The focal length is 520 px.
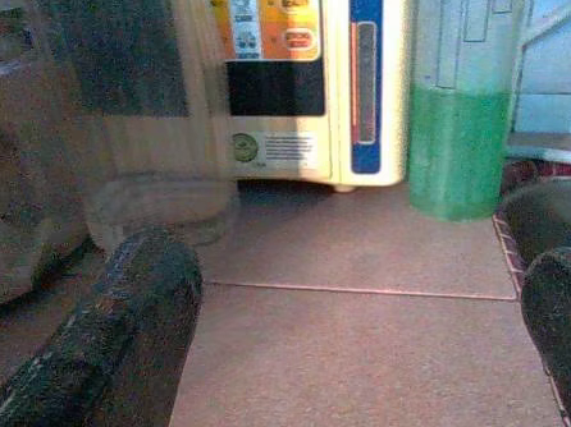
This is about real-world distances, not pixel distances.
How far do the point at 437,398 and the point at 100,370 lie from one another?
17.4cm

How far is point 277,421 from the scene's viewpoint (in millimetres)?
203

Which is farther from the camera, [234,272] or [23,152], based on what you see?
[234,272]

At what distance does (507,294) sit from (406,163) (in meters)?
0.111

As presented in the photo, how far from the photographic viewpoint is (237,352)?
24.1 cm

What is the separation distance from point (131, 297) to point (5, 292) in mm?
217

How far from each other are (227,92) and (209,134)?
0.026 meters

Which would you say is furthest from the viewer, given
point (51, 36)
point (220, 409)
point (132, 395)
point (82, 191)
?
point (82, 191)

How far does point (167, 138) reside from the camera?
0.948 ft

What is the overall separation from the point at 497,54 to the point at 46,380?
0.284m

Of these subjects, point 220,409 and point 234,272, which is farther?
point 234,272

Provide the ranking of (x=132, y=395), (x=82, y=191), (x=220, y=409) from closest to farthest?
(x=132, y=395), (x=220, y=409), (x=82, y=191)

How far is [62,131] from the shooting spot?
0.275 metres

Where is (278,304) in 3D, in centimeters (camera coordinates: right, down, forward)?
(-0.3, 4.8, 27.0)

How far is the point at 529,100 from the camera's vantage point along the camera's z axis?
0.466 m

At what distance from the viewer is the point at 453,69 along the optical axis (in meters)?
0.289

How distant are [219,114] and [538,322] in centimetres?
23.6

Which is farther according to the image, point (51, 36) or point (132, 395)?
point (51, 36)

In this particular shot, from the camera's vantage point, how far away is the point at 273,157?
1.123ft

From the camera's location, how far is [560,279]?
86 millimetres

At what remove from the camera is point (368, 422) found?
0.650ft

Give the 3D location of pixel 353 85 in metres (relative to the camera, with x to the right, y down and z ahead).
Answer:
(0.041, -0.076, 0.309)

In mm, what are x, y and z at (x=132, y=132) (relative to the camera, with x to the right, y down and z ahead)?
(-80, -42, 284)
